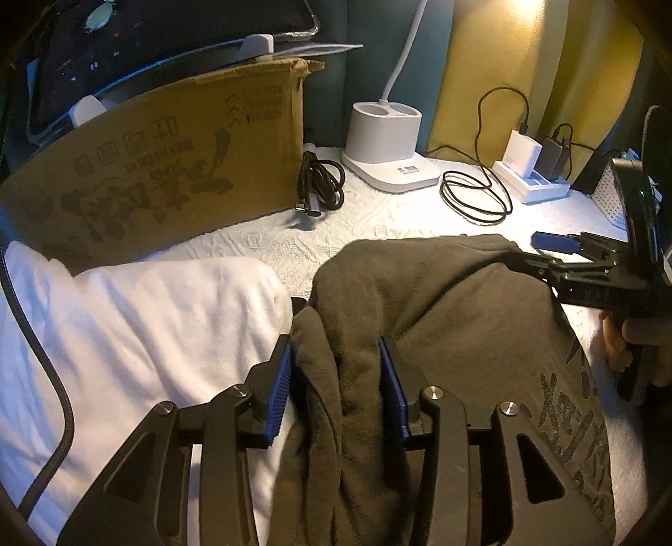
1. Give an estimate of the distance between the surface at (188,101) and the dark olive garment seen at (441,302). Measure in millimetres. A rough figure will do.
201
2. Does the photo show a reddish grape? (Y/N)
N
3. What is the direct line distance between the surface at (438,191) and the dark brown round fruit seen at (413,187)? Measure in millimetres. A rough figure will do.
not in this picture
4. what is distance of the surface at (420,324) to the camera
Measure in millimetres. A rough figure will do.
137
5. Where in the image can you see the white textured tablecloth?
(378,226)
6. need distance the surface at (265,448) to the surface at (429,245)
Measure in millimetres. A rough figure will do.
144
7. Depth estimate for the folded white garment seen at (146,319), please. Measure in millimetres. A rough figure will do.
106
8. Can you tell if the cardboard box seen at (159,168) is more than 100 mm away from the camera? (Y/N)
Y
